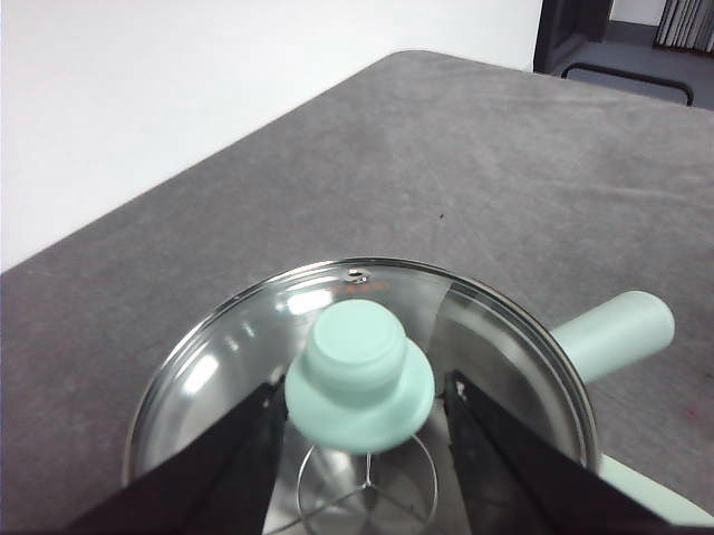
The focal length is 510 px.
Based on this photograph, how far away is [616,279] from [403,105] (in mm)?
376

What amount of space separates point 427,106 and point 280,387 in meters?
0.62

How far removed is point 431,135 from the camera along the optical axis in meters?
0.62

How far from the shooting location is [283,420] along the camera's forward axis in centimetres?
11.7

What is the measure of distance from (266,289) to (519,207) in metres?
0.35

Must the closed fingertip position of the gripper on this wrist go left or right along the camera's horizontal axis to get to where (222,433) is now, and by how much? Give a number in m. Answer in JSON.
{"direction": "left", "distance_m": 0.026}

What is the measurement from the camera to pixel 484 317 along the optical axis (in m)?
0.23

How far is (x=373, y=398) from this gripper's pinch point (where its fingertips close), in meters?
0.02

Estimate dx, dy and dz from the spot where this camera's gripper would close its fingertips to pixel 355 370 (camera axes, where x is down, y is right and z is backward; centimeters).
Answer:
(0.3, -0.3, -1.2)

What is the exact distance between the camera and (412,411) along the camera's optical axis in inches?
6.15

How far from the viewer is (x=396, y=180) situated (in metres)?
0.55

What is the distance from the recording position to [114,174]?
1.682 feet

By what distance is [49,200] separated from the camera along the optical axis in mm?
472

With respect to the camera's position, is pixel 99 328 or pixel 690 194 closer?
pixel 99 328

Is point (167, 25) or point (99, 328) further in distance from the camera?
point (167, 25)

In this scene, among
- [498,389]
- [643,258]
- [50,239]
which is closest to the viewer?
[498,389]

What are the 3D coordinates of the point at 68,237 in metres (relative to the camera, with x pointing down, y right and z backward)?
(-0.029, -0.287, -0.493)

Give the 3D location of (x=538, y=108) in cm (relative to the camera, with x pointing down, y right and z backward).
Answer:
(-20.6, 22.3, -65.5)

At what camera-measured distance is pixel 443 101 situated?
2.230ft

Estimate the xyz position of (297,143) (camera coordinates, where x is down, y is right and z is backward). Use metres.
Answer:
(-0.151, -0.082, -0.613)

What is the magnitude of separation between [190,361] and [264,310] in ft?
0.13

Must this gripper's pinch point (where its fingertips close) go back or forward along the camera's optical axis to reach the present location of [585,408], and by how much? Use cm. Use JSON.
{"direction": "forward", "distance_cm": 4.4}

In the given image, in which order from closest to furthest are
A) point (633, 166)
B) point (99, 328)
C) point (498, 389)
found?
point (498, 389)
point (99, 328)
point (633, 166)

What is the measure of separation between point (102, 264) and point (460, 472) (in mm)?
440

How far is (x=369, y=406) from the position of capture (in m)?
0.15

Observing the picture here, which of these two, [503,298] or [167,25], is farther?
[167,25]

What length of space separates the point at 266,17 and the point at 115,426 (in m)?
0.47
